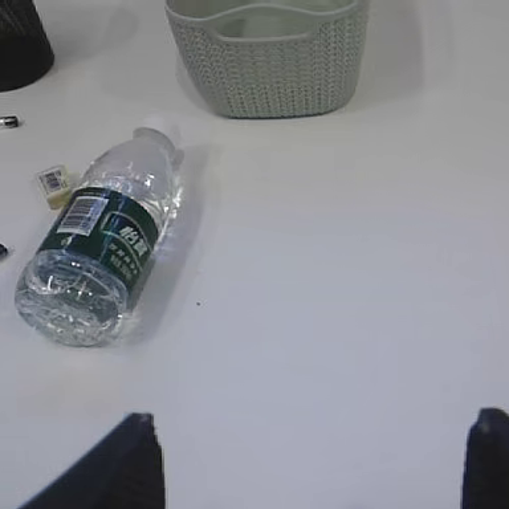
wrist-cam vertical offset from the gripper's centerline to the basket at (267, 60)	Up by 3.0 centimetres.
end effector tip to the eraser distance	42.3 centimetres.
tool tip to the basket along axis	40.5 centimetres.
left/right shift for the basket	Left by 2.3 centimetres.
